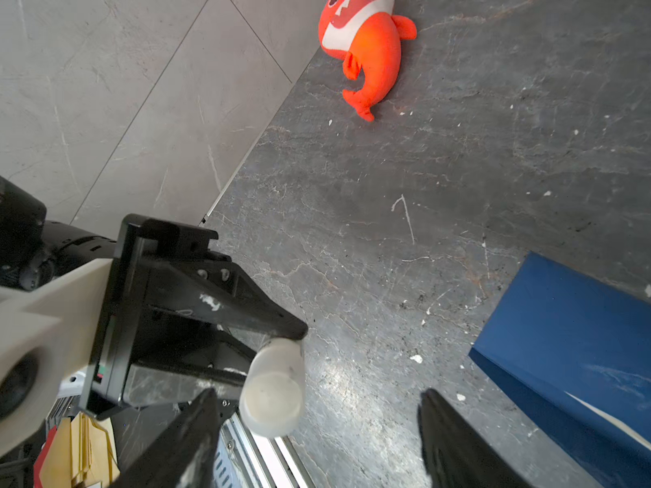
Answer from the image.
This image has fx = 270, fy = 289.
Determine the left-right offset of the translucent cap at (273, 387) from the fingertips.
0.7 in left

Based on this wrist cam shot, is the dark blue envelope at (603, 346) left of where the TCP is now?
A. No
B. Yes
A.

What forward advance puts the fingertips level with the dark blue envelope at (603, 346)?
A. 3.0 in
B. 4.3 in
B.

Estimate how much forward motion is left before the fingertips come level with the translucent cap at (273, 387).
0.4 in

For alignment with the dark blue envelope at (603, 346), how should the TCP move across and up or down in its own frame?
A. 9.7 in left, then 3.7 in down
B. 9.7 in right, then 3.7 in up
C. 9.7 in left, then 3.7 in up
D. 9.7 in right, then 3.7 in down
D.

